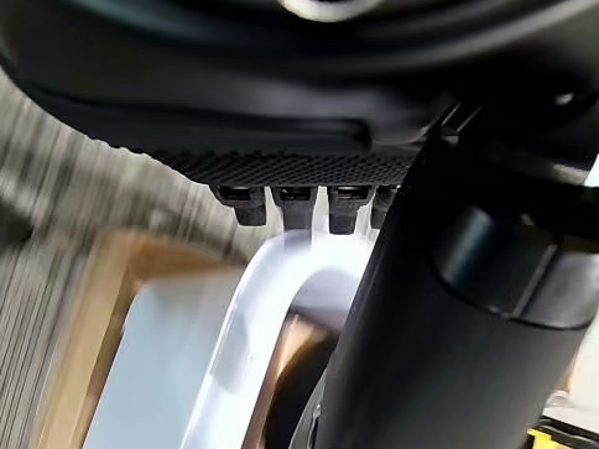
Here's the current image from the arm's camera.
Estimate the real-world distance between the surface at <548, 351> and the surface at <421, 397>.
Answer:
approx 0.025 m
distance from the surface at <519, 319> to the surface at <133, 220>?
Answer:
Roughly 0.629 m.
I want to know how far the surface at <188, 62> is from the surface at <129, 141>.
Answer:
0.024 m or so.
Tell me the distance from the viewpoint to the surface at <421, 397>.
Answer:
It's roughly 0.070 m from the lens.
